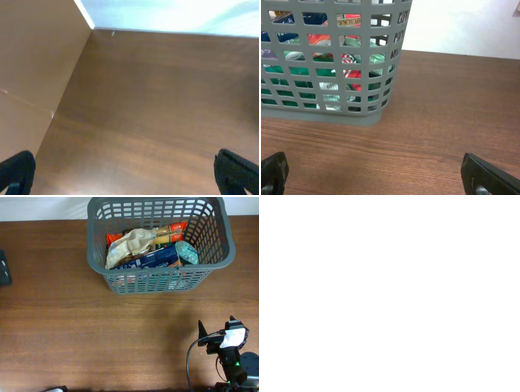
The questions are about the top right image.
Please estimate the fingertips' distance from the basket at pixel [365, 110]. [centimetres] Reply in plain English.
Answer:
The distance separating the basket at pixel [365, 110] from the fingertips is 18.5 centimetres.
